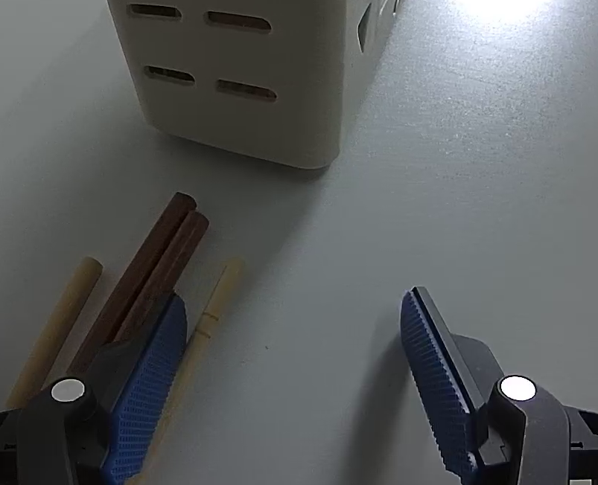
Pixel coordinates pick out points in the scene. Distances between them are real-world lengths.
What's the length of the vector from point (552,239) to point (86,413)? 143 mm
Which has the lower depth value, point (313,248) or point (530,395)? Point (530,395)
Is point (86,413) located more distant from the camera compared to point (552,239)? No
